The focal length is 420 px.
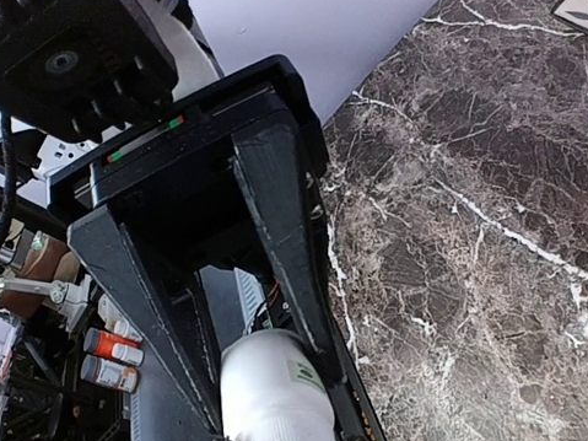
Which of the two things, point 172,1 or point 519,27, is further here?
point 519,27

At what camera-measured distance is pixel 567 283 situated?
27.5 cm

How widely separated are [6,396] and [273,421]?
3.450 metres

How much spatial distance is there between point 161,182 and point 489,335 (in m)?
0.290

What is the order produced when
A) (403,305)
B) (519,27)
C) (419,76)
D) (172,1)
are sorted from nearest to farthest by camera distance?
1. (172,1)
2. (403,305)
3. (519,27)
4. (419,76)

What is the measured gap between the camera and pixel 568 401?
234 mm

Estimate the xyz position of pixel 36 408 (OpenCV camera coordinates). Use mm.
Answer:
(-2020, 1445, 2630)

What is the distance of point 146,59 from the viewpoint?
0.082m

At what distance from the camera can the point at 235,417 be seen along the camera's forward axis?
0.094 m

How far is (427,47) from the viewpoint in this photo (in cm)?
53.6

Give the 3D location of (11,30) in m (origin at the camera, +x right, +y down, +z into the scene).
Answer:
(-0.047, -0.032, 0.054)

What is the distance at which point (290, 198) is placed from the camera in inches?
4.70

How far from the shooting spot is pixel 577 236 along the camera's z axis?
0.931ft

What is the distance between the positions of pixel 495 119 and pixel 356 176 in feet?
0.636

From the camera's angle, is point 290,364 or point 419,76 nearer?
point 290,364

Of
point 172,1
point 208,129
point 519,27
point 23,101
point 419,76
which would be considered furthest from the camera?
point 419,76

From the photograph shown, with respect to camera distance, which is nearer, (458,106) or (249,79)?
(249,79)

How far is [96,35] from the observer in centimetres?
6.7

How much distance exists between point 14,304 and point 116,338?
29.19 inches

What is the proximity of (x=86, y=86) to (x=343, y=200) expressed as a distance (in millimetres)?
463

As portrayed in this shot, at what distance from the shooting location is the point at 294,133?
4.85 inches

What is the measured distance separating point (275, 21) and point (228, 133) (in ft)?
1.739

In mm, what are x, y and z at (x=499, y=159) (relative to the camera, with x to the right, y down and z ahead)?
(200, -62, 376)
